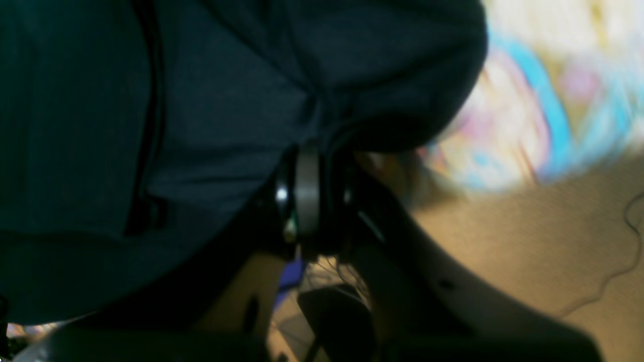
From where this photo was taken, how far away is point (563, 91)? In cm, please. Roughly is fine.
Roughly 8 centimeters.
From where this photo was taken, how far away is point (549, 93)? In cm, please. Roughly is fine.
Roughly 8 centimeters.
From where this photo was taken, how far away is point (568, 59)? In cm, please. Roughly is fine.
Roughly 8 centimeters.
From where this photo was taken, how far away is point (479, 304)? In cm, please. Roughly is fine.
Roughly 5 centimeters.
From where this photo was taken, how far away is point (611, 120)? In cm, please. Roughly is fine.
Roughly 8 centimeters.
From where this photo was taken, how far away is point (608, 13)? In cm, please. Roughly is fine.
Roughly 7 centimeters.
